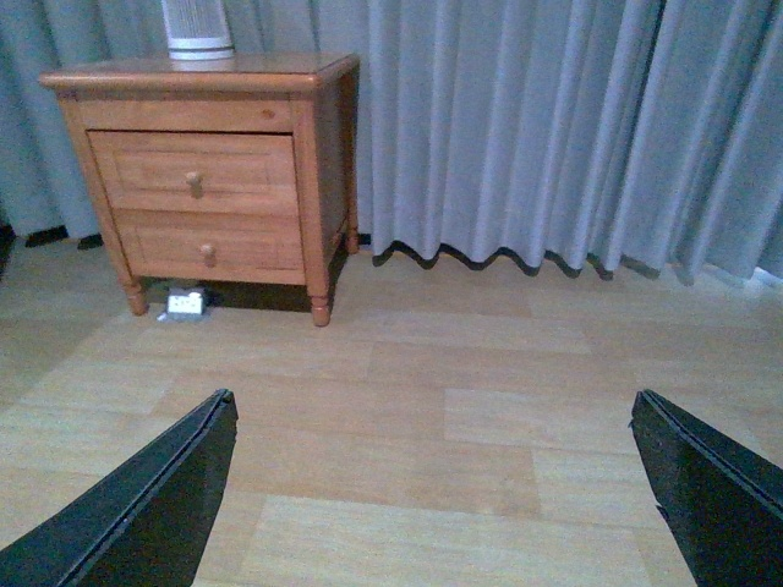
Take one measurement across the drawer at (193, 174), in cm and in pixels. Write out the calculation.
Actual size: about 13.9 cm
Opposite edges: (193, 211), (194, 134)
Apparent size = sqrt((194 - 193)^2 + (211 - 134)^2) = 77 px
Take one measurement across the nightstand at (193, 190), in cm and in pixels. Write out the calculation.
Actual size: about 53.9 cm
Opposite edges: (88, 190), (355, 190)
Apparent size = 355 - 88 = 267 px
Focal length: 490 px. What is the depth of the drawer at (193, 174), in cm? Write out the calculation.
Distance from the camera = focal length * actual size / apparent size = 490 * 13.9 / 77 = 88.5 cm
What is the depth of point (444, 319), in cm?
109.2
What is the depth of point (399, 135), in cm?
106.2
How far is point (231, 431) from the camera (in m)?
0.10
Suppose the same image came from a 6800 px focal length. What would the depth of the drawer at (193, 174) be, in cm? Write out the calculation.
Distance from the camera = focal length * actual size / apparent size = 6800 * 13.9 / 77 = 1227.5 cm
